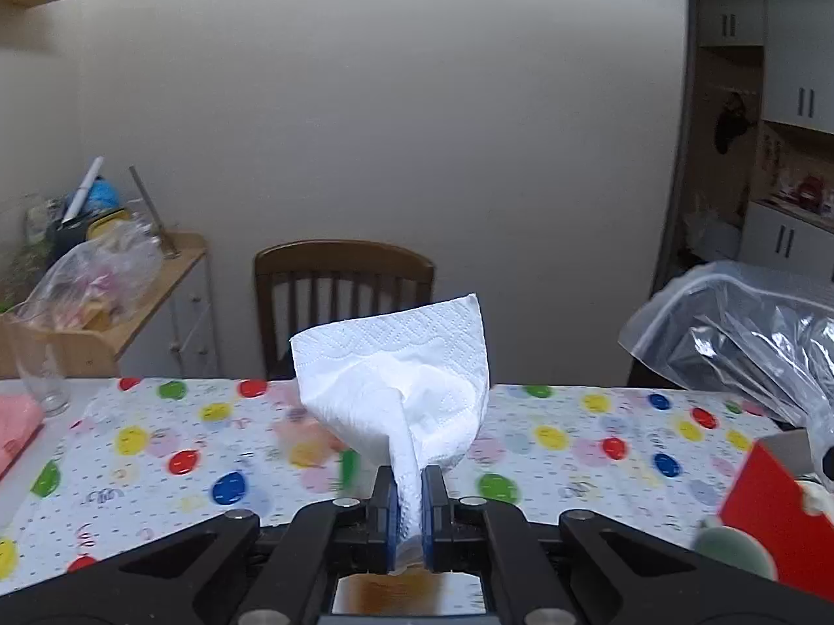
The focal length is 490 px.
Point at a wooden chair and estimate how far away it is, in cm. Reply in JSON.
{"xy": [344, 291], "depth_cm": 124.7}
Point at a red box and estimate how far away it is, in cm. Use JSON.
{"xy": [784, 526], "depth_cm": 33.5}
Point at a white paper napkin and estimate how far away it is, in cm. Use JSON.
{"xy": [399, 377], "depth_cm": 17.9}
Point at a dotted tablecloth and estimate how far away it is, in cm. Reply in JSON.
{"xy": [574, 449], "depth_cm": 54.8}
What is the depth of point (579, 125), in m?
1.12
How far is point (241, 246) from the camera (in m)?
1.16
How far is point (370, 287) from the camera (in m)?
1.24
